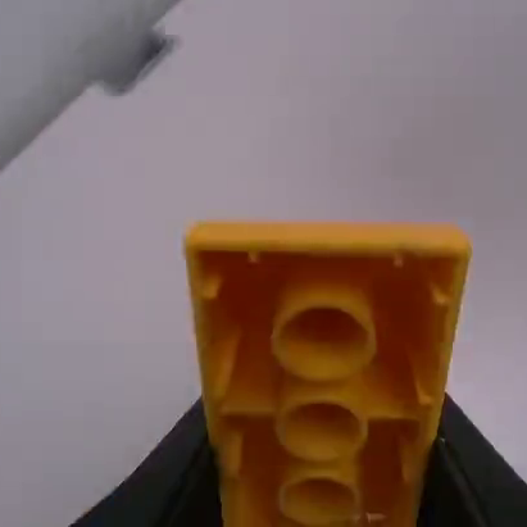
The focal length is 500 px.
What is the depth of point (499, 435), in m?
0.270
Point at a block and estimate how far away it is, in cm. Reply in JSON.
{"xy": [322, 399], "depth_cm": 6.6}
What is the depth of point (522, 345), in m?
0.290
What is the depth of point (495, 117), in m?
0.358
